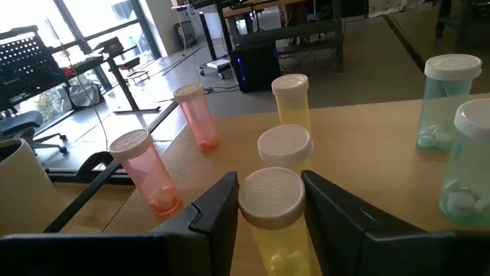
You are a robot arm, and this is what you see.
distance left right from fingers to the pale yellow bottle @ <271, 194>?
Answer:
0.2cm to the left
